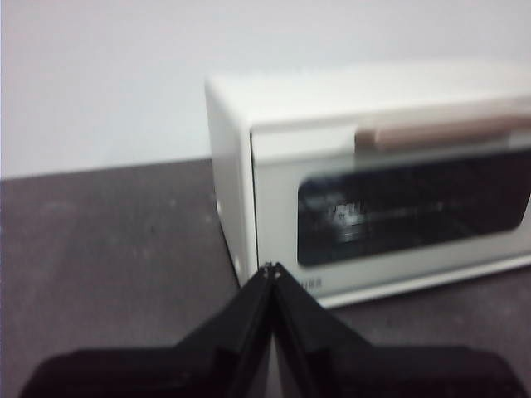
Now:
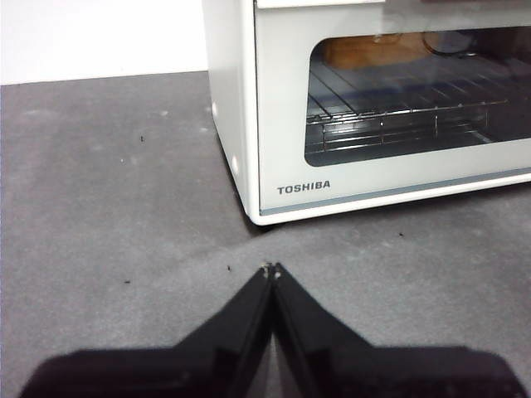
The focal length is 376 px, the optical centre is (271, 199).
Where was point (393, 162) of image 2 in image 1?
[376, 261]
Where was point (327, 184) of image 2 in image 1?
[319, 281]
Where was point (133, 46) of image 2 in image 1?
[145, 139]
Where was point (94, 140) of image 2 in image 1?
[109, 233]
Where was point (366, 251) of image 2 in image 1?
hidden
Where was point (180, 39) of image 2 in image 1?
[186, 132]
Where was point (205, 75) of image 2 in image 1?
[209, 164]
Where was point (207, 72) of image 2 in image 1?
[211, 163]
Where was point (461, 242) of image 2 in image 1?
[443, 331]
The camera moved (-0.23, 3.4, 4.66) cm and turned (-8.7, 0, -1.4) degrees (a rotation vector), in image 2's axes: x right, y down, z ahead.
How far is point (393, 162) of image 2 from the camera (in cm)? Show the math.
Same point in image 1: (376, 261)
Lens distortion: small
With the camera's turn undone = (376, 261) rotated by (8.7, 0, 1.4) degrees = (374, 206)
Shift in y = 206 - 162 = 44 px
Pixels from centre = 206 - 199 = 7 px
Depth = (focal length * move down - pixels from centre * move ahead) / shift = (376 * 3.4 - 7 * 4.66) / 44 = (1278.4 - 32.62) / 44 = 1245.78 / 44 = 28.3 cm
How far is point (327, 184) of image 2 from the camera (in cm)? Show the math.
Same point in image 1: (319, 281)
Lens distortion: small
With the camera's turn undone = (319, 281) rotated by (8.7, 0, 1.4) degrees = (317, 224)
Shift in y = 224 - 184 = 40 px
Pixels from centre = 224 - 199 = 25 px
Depth = (focal length * move down - pixels from centre * move ahead) / shift = (376 * 3.4 - 25 * 4.66) / 40 = (1278.4 - 116.5) / 40 = 1161.9 / 40 = 29.0 cm
